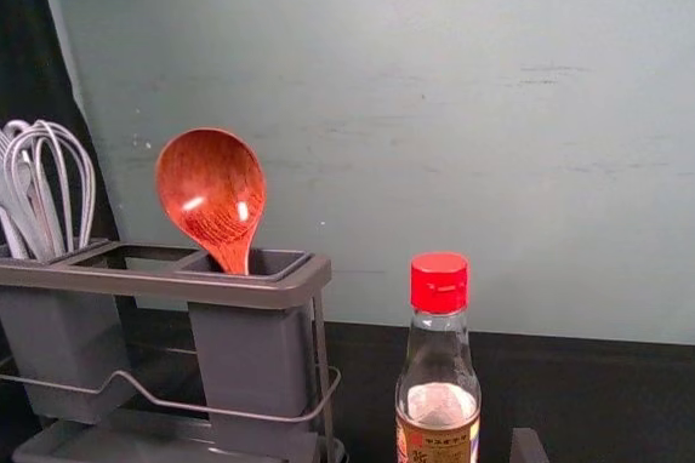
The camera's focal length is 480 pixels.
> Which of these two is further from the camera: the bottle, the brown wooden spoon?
The brown wooden spoon.
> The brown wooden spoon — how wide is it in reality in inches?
2.4 inches.
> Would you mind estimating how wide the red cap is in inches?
1.1 inches.
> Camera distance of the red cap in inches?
8.9 inches.
